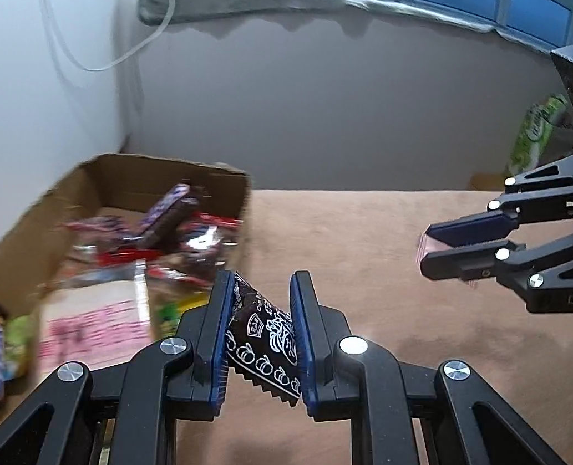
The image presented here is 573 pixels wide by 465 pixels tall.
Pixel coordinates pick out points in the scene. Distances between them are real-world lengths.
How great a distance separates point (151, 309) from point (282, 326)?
126 millimetres

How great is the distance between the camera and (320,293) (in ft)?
0.95

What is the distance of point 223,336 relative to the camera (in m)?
0.09

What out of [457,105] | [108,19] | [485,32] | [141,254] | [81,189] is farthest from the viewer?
[457,105]

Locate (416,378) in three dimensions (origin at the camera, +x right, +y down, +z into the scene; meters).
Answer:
(0.032, 0.036, 0.074)

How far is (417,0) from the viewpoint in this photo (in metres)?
1.22

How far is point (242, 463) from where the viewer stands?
0.18 meters

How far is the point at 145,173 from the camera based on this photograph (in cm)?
30.6

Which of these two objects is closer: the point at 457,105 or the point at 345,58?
the point at 345,58

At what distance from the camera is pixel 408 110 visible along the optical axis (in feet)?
2.60

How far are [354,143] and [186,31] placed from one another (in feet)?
1.61

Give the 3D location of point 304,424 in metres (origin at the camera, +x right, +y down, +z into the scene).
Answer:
(0.014, 0.131, 0.206)

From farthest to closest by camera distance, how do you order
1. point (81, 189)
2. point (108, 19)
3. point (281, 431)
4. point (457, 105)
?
1. point (457, 105)
2. point (108, 19)
3. point (81, 189)
4. point (281, 431)

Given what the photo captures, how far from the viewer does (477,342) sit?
0.26 m

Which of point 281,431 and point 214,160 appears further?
point 214,160

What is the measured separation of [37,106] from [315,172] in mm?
684

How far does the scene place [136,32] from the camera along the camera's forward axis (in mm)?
580

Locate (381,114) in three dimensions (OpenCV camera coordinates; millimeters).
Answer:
(241, -289, 795)

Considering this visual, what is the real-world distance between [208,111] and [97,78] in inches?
11.60

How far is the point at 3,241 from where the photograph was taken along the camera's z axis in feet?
0.66

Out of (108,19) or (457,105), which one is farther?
(457,105)

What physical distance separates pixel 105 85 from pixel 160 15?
196 millimetres

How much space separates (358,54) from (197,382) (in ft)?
2.54
